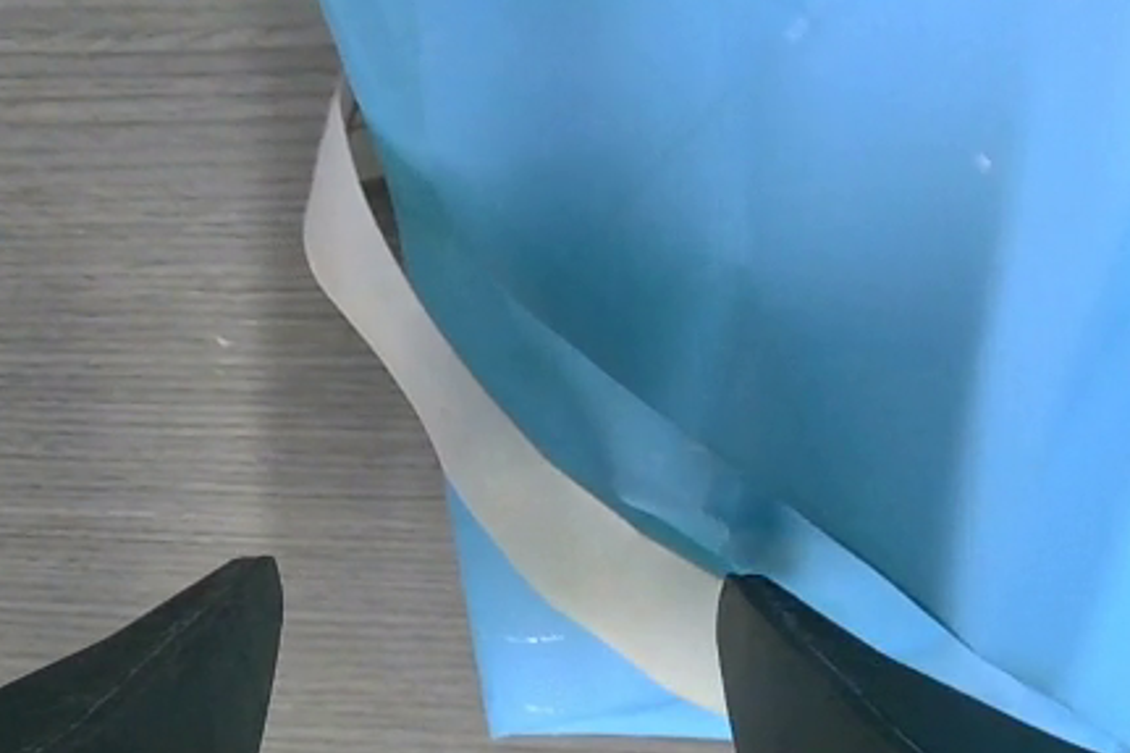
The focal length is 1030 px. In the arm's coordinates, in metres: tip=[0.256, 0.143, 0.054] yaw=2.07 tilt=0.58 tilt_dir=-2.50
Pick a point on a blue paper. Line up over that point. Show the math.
Blue paper: pixel (884, 198)
Going straight down, the gripper lands at: (508, 544)
Offset right in the picture ≈ 0.055 m
Offset up in the picture ≈ 0.055 m
Picture right, in the arm's axes = (cos(yaw), sin(yaw)) = (cos(2.07), sin(2.07)) = (-0.479, 0.878)
Picture up, in the arm's axes = (-sin(yaw), cos(yaw)) = (-0.878, -0.479)
Move = offset right × picture right + offset up × picture up = 0.055 × (-0.479, 0.878) + 0.055 × (-0.878, -0.479) = (-0.075, 0.022) m
Target = tip + move = (0.256, 0.143) + (-0.075, 0.022) = (0.181, 0.165) m
Length of the move = √((-0.075)² + 0.022²) = 0.078 m
Lined up already (within 0.02 m)? 0.078 ≥ 0.02, so no
